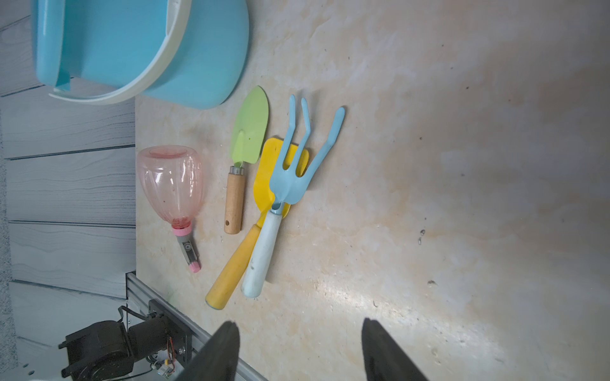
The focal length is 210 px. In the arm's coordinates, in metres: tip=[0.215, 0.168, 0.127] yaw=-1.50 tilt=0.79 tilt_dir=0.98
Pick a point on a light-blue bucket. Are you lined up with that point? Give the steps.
Light-blue bucket: pixel (168, 49)
Spot straight below the gripper: (384, 265)
Offset right in the image ≈ -0.166 m
Offset up in the image ≈ 0.182 m
Image right, in the arm's axes = (cos(yaw), sin(yaw)) = (cos(-1.50), sin(-1.50)) = (0.071, -0.997)
Image up, in the arm's axes = (-sin(yaw), cos(yaw)) = (0.997, 0.071)
Move = offset right × image right + offset up × image up = -0.166 × (0.071, -0.997) + 0.182 × (0.997, 0.071) = (0.170, 0.178) m
Target = tip + move = (0.215, 0.168) + (0.170, 0.178) = (0.385, 0.346) m
Length of the move = √(0.170² + 0.178²) = 0.246 m
Lined up (within 0.02 m)? 0.246 ≥ 0.02, so no
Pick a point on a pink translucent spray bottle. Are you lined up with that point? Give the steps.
Pink translucent spray bottle: pixel (168, 165)
Spot straight below the gripper: (384, 265)
Offset right in the image ≈ -0.276 m
Offset up in the image ≈ 0.095 m
Image right, in the arm's axes = (cos(yaw), sin(yaw)) = (cos(-1.50), sin(-1.50)) = (0.071, -0.997)
Image up, in the arm's axes = (-sin(yaw), cos(yaw)) = (0.997, 0.071)
Move = offset right × image right + offset up × image up = -0.276 × (0.071, -0.997) + 0.095 × (0.997, 0.071) = (0.075, 0.282) m
Target = tip + move = (0.215, 0.168) + (0.075, 0.282) = (0.290, 0.450) m
Length of the move = √(0.075² + 0.282²) = 0.292 m
Lined up (within 0.02 m)? 0.292 ≥ 0.02, so no
